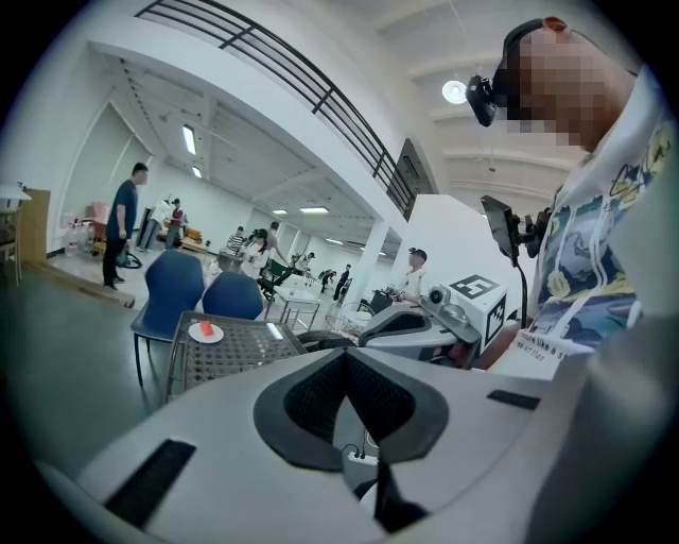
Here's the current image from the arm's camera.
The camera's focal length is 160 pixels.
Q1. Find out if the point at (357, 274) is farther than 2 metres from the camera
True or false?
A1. true

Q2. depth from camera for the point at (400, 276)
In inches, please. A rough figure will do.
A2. Roughly 137 inches from the viewpoint.

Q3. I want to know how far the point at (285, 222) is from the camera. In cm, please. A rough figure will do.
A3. Maybe 566 centimetres.

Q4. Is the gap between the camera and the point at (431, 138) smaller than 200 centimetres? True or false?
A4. false

